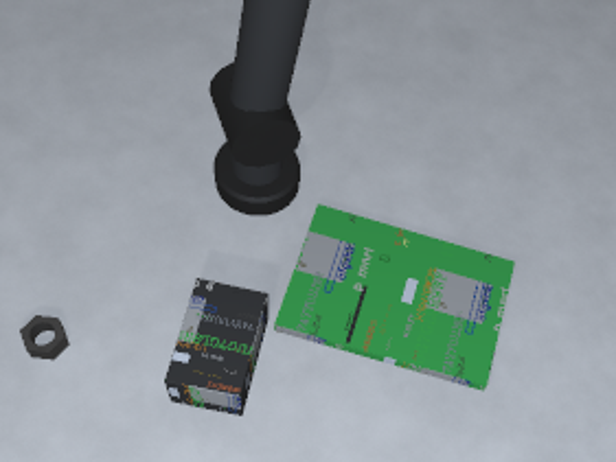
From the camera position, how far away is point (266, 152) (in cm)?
88.4

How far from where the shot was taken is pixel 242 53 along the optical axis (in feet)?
2.642

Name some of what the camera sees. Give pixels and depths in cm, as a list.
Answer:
- box (218, 347): 82.4 cm
- book (397, 296): 91.0 cm
- nut (44, 349): 85.9 cm

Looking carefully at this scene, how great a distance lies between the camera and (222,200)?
983mm

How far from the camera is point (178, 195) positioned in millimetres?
984

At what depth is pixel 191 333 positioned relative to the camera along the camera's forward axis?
830 mm

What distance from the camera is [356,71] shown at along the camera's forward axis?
1092mm

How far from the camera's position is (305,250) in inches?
36.87

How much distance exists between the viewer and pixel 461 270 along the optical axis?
930 millimetres
